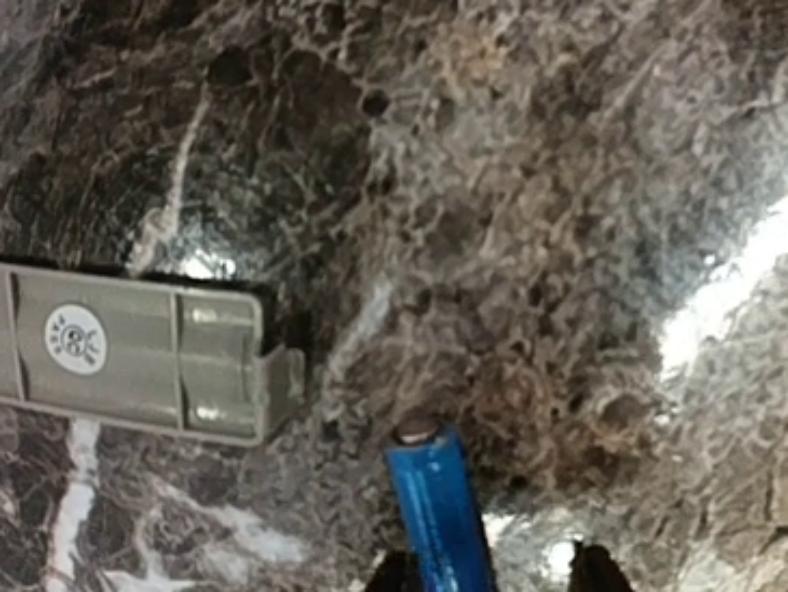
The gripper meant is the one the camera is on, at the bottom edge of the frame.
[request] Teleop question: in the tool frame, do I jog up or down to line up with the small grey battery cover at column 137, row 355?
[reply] up
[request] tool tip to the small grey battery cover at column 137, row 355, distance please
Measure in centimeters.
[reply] 6.1 centimeters
